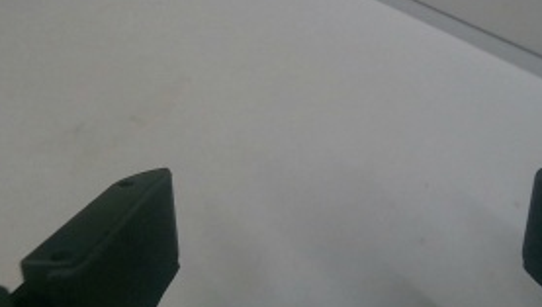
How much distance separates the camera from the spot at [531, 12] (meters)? About 0.176 m.
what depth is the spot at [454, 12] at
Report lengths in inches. It's about 8.1 in away.
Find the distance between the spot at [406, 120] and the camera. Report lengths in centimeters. 16.7 cm from the camera.
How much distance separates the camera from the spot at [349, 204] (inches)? 5.6 in from the camera.
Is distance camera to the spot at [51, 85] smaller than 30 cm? Yes.
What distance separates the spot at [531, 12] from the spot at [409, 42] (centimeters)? It's about 5.2 cm.
